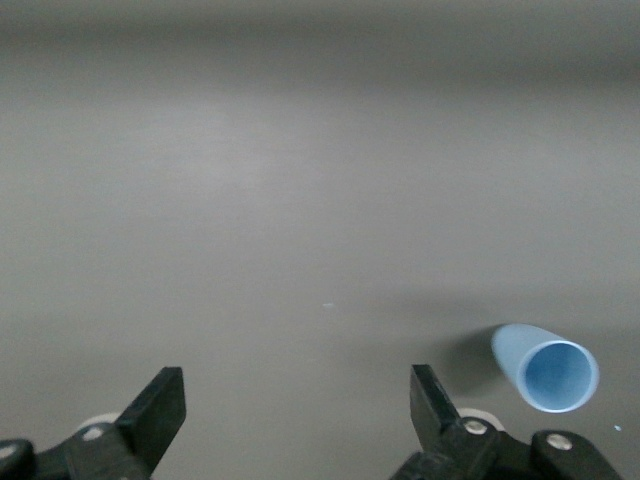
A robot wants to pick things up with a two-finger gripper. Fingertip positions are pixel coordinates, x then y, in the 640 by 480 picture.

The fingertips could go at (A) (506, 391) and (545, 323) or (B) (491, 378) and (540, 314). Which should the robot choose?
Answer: A

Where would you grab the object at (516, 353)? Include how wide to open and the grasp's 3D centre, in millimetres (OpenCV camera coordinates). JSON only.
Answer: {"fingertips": [[520, 399], [572, 336]], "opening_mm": 90, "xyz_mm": [246, 137, 423]}

